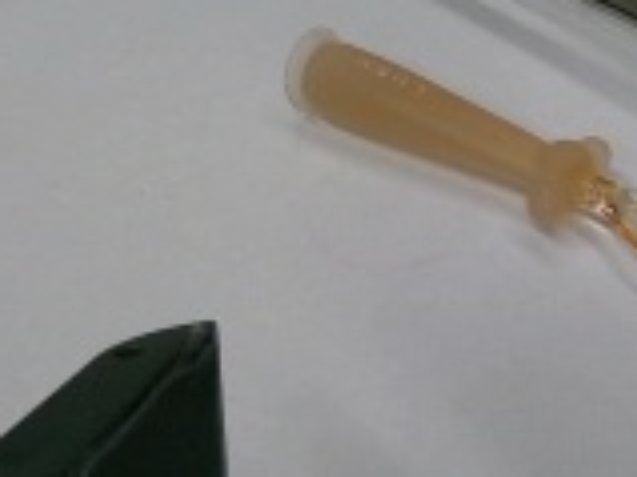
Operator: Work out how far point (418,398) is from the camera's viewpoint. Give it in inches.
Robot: 6.3
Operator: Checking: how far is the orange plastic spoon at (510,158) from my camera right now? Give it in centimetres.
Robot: 18.9
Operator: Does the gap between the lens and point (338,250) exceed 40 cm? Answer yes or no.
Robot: No
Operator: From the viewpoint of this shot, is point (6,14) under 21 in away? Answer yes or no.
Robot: Yes
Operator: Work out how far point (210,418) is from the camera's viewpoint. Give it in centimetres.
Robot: 9.3
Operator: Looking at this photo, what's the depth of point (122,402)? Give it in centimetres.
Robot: 7.9
